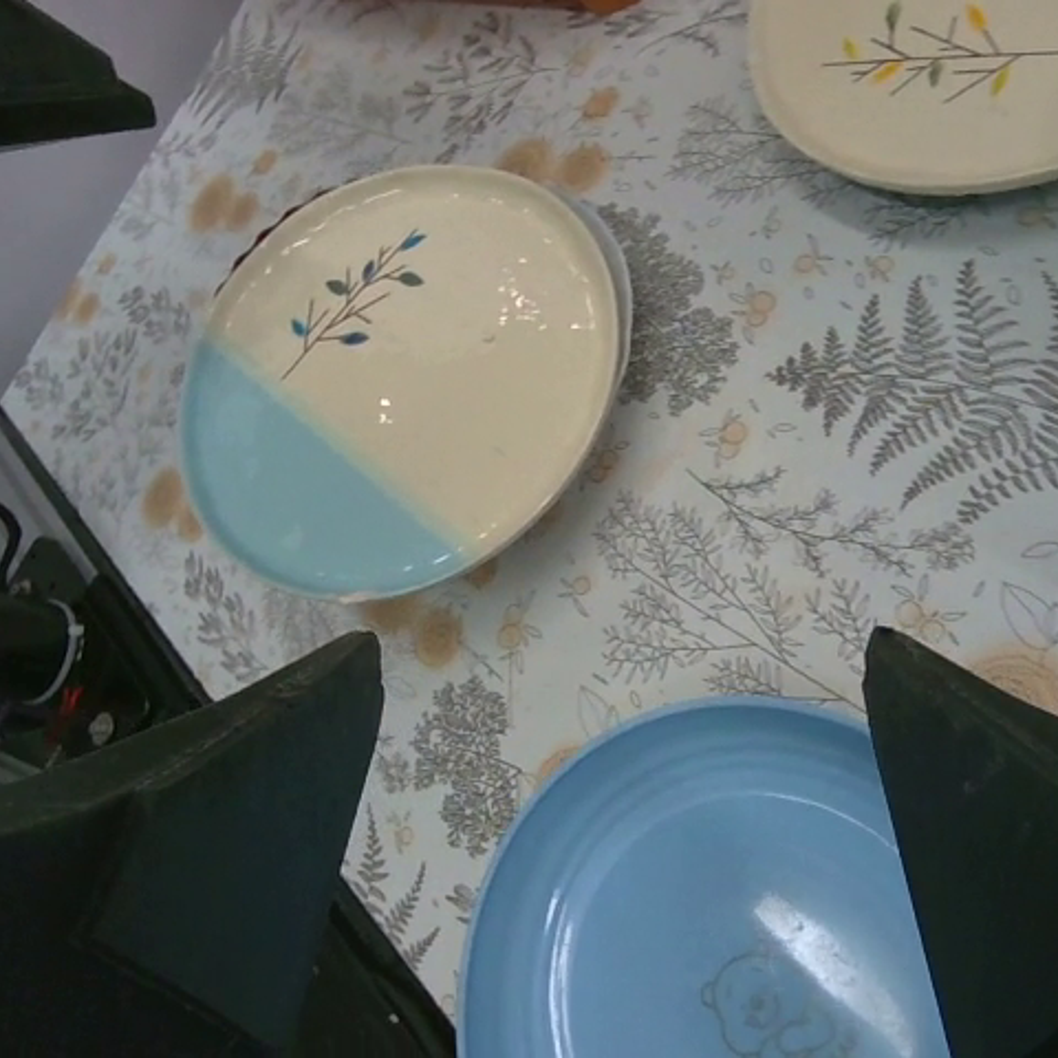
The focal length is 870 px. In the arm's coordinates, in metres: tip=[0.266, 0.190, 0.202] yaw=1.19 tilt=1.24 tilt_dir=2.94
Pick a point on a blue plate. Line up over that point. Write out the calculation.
Blue plate: pixel (697, 898)
Going straight down, the gripper lands at: (833, 729)
Offset right in the picture ≈ -0.057 m
Offset up in the picture ≈ -0.050 m
Picture right, in the arm's axes = (cos(yaw), sin(yaw)) = (cos(1.19), sin(1.19)) = (0.372, 0.928)
Picture up, in the arm's axes = (-sin(yaw), cos(yaw)) = (-0.928, 0.372)
Move = offset right · picture right + offset up · picture up = -0.057 · (0.372, 0.928) + (-0.050) · (-0.928, 0.372) = (0.025, -0.071) m
New position = tip + move = (0.266, 0.190) + (0.025, -0.071) = (0.291, 0.119) m
Length of the move = √(0.025² + (-0.071)²) = 0.075 m
Lined up already (within 0.02 m)? 0.075 ≥ 0.02, so no
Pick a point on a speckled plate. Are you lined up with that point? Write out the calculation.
Speckled plate: pixel (926, 98)
Going straight down, the gripper lands at: (833, 729)
Offset right in the picture ≈ 0.051 m
Offset up in the picture ≈ 0.234 m
Picture right, in the arm's axes = (cos(yaw), sin(yaw)) = (cos(1.19), sin(1.19)) = (0.372, 0.928)
Picture up, in the arm's axes = (-sin(yaw), cos(yaw)) = (-0.928, 0.372)
Move = offset right · picture right + offset up · picture up = 0.051 · (0.372, 0.928) + 0.234 · (-0.928, 0.372) = (-0.198, 0.134) m
New position = tip + move = (0.266, 0.190) + (-0.198, 0.134) = (0.068, 0.324) m
Length of the move = √((-0.198)² + 0.134²) = 0.239 m
Lined up (within 0.02 m)? 0.239 ≥ 0.02, so no
